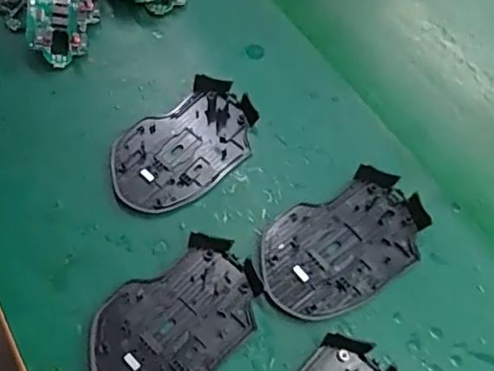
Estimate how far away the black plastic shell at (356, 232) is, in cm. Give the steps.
Edges: (265, 293), (419, 197)
Physical size ≈ 11.8 cm
Size in the image = √((419 − 265)² + (293 − 197)²) = 181 px
Focal length ≈ 530 px
Distance from the camera = focal length × physical size ÷ size in the image = 530 × 11.8 ÷ 181 = 34.6 cm
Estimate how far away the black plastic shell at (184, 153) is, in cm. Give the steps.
Edges: (118, 200), (248, 96)
Physical size ≈ 12.0 cm
Size in the image = √((248 − 118)² + (200 − 96)²) = 166 px
Distance from the camera = focal length × physical size ÷ size in the image = 530 × 12.0 ÷ 166 = 38.3 cm
